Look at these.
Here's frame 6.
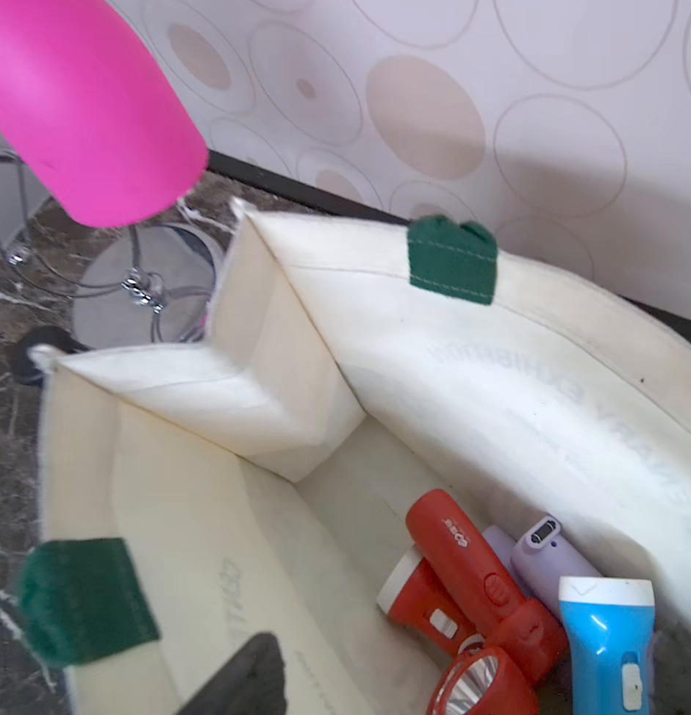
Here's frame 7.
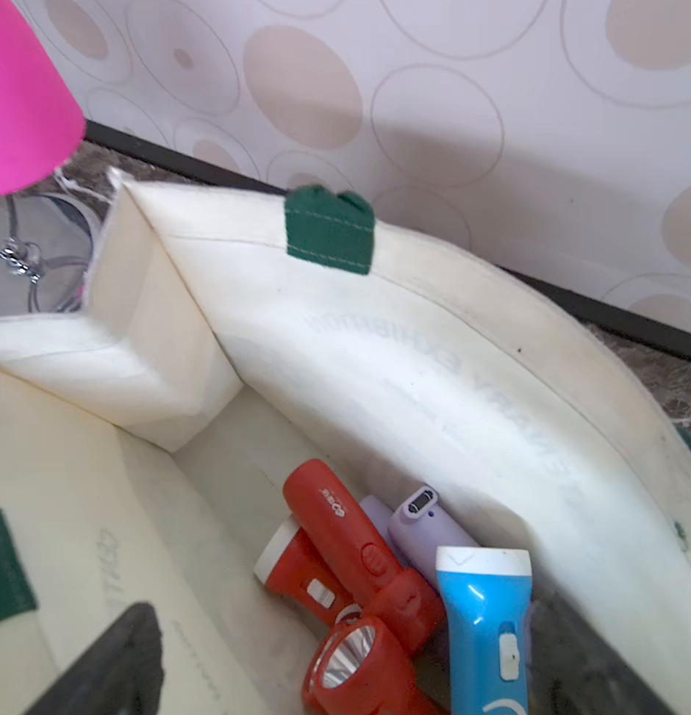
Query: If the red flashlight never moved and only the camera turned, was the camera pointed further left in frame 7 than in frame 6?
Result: no
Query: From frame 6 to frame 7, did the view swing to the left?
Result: no
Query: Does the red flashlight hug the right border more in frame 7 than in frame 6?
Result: no
